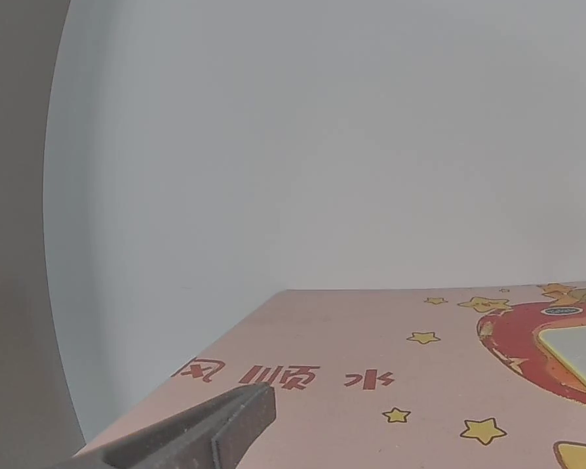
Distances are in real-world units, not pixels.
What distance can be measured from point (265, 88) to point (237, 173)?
6.54 inches

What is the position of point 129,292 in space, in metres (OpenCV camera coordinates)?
(-0.355, 0.121, 0.747)

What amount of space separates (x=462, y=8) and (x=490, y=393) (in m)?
0.667

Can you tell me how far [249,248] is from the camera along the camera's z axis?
0.662 metres

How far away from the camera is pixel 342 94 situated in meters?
0.598

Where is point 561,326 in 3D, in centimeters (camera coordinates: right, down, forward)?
(31.6, 12.0, 32.0)

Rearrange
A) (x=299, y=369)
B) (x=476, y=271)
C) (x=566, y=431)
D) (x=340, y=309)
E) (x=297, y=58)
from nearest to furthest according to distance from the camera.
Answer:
1. (x=566, y=431)
2. (x=299, y=369)
3. (x=340, y=309)
4. (x=476, y=271)
5. (x=297, y=58)

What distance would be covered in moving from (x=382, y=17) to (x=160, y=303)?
71.2 centimetres

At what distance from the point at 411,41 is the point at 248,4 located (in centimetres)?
34.2

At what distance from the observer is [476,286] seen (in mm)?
552

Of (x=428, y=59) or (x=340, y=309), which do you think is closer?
(x=340, y=309)

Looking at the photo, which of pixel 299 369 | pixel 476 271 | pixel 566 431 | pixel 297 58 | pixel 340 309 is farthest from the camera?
pixel 297 58

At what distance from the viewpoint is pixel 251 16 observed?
2.094 ft

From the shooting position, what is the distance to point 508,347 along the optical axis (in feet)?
0.973

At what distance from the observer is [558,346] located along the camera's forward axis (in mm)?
263

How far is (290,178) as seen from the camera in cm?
63.3

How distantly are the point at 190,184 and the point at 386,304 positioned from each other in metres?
0.435

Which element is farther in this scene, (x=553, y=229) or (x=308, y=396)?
(x=553, y=229)

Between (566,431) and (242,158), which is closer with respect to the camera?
(566,431)

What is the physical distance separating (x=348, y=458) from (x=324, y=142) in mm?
523

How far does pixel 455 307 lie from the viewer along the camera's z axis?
455mm

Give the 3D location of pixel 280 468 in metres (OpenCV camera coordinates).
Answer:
(-0.016, 0.137, 0.186)

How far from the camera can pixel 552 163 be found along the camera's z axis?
49.7 cm
